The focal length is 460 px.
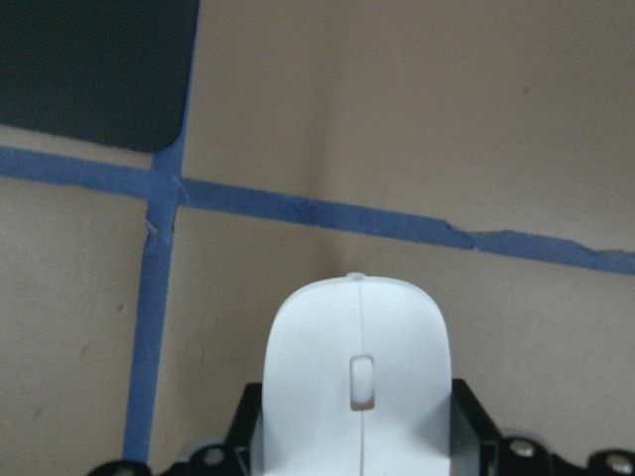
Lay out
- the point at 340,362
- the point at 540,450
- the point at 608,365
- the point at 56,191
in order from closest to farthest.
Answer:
1. the point at 540,450
2. the point at 340,362
3. the point at 56,191
4. the point at 608,365

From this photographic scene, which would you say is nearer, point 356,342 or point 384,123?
point 356,342

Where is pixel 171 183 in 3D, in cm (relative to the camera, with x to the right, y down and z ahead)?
(-5.1, -1.9, 16.0)

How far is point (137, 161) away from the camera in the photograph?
157 mm

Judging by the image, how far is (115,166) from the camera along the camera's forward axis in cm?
15.7

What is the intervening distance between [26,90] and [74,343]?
8.9 cm

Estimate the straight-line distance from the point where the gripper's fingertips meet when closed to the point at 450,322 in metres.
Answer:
0.052

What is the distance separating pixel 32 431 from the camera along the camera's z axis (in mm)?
176

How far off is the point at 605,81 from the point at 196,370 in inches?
7.33

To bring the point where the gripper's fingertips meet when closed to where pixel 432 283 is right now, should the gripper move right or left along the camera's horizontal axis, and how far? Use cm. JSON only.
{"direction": "right", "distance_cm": 3.2}

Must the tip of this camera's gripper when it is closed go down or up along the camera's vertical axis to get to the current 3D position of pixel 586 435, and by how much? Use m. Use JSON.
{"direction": "down", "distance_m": 0.030}

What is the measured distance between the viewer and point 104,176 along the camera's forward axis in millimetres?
157

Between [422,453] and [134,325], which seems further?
[134,325]

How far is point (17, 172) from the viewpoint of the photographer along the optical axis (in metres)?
0.154

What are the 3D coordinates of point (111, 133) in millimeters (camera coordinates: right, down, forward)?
(-69, -35, 154)

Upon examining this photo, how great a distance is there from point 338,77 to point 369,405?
0.107m

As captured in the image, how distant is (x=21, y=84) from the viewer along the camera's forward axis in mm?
148

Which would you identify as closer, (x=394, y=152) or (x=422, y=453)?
(x=422, y=453)

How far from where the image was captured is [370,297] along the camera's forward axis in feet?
0.451

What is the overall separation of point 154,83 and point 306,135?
0.173 ft

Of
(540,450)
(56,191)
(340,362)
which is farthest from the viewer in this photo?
(56,191)

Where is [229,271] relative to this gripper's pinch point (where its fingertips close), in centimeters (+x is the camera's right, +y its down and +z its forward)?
(-4.5, -4.5, 0.9)

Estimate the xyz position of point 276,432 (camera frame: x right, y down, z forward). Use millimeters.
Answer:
(-13, 58, 137)

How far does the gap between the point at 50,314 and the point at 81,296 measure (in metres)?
0.014

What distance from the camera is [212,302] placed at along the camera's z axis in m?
0.171

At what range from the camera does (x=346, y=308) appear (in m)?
0.137

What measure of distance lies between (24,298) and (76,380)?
0.118 feet
